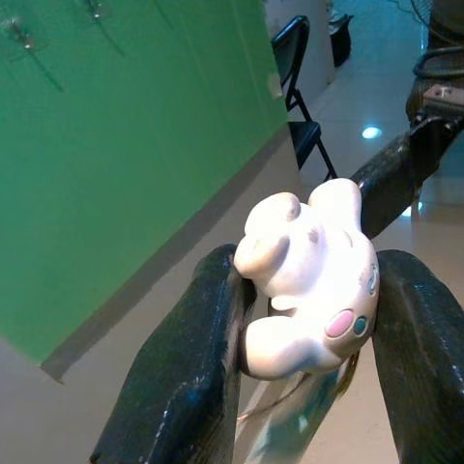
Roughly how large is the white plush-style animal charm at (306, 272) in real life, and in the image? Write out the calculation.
Real span: about 3.8 cm
Edge pixels: (300, 202), (316, 371)
Span in pixels = sqrt((316 - 300)^2 + (371 - 202)^2) = 170 px
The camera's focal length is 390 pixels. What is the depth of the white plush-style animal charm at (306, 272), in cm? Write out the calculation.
Distance from the camera = focal length * real span / span in pixels = 390 * 3.8 / 170 = 8.7 cm
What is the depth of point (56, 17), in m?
0.401
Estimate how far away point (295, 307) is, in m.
0.080
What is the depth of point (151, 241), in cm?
56.0
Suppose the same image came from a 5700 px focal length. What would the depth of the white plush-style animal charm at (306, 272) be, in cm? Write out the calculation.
Distance from the camera = focal length * real span / span in pixels = 5700 * 3.8 / 170 = 127.4 cm
